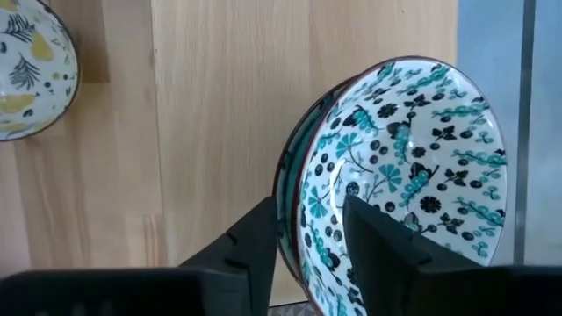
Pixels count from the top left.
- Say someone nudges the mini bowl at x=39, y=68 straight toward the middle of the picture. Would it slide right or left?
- right
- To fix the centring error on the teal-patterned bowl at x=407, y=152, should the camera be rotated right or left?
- right
